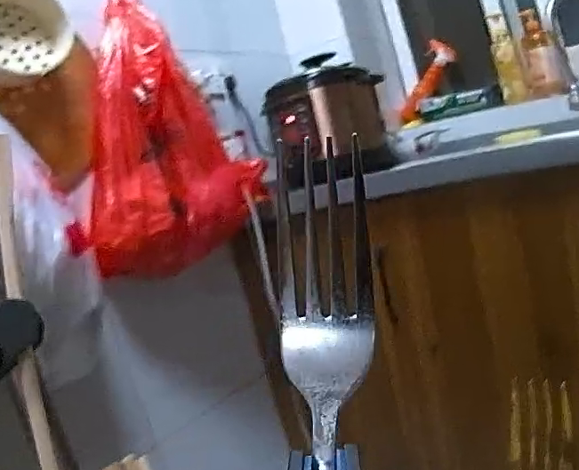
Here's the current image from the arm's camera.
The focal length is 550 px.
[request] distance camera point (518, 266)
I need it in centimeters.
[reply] 88.7 cm
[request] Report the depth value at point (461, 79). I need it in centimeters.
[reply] 154.3 cm
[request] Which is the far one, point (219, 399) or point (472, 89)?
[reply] Point (472, 89)
